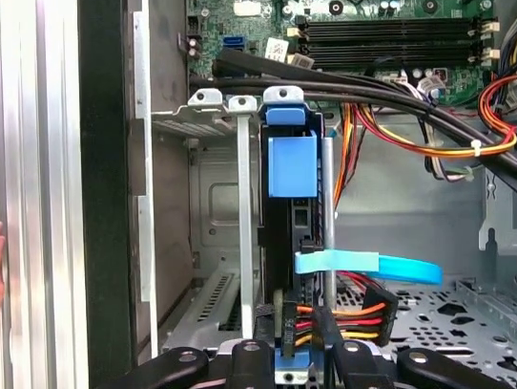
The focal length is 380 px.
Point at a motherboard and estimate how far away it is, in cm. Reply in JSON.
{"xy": [339, 5], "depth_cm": 29.9}
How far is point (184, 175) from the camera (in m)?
0.30
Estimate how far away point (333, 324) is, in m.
0.13
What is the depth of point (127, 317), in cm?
15.1
